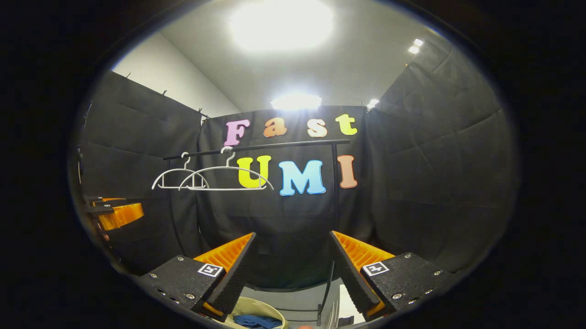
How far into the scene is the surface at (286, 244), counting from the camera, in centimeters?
92.8
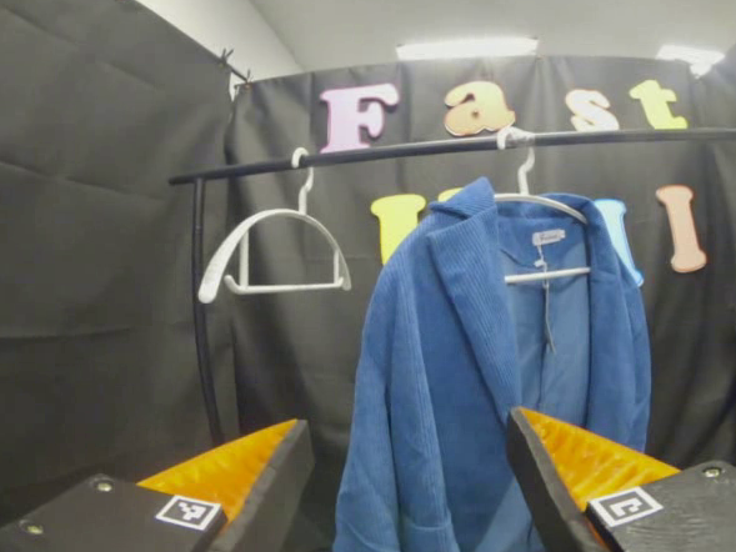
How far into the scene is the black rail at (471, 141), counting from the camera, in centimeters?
45.4
